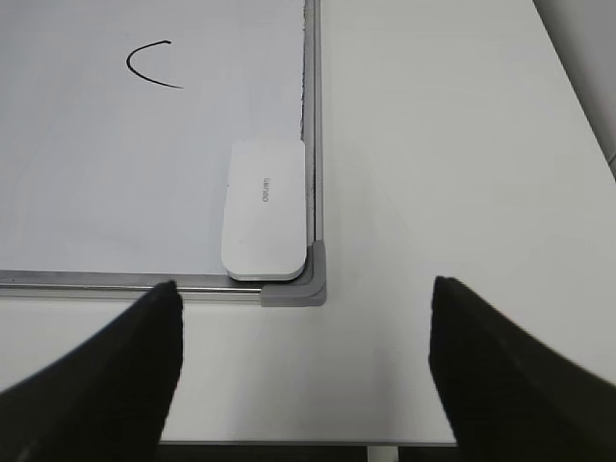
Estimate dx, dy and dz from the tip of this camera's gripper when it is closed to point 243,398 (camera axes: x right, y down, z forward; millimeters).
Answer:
(-42, 95, 186)

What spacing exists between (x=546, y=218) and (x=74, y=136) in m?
0.416

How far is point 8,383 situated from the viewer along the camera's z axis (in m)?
0.310

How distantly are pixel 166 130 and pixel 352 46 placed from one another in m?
0.225

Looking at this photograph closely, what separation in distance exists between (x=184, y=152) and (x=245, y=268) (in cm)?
14.4

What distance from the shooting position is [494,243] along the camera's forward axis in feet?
1.253

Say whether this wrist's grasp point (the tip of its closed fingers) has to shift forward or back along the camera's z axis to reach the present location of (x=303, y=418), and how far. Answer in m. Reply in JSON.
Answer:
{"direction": "forward", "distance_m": 0.181}

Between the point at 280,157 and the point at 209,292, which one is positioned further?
the point at 280,157

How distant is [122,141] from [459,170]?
30.3cm

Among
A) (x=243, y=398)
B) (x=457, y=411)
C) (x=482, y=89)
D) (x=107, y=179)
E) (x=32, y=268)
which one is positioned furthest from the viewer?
(x=482, y=89)

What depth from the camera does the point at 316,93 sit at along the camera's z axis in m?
0.471

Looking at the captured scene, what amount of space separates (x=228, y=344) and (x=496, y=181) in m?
0.267

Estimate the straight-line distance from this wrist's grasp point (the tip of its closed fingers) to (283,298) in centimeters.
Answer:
22.0

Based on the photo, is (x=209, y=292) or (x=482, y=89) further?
(x=482, y=89)

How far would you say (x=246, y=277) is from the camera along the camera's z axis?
33.2cm

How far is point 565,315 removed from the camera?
349 millimetres

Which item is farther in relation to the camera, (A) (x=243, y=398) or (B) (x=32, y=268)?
(B) (x=32, y=268)

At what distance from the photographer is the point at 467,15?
0.559 m

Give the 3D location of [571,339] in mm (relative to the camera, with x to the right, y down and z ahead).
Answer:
(185, 89, 338)

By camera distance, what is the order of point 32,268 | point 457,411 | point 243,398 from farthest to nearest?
point 32,268, point 243,398, point 457,411

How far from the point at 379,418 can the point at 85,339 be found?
0.206 m

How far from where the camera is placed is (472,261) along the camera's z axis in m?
0.372

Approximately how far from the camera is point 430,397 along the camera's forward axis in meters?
0.313

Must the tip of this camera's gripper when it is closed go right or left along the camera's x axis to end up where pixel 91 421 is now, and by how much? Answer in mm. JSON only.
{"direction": "left", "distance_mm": 31}

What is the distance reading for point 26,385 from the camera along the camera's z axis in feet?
0.244

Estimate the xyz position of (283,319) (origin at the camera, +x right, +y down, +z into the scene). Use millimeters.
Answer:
(-19, 76, 340)

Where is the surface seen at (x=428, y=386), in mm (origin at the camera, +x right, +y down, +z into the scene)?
(79, 115, 317)
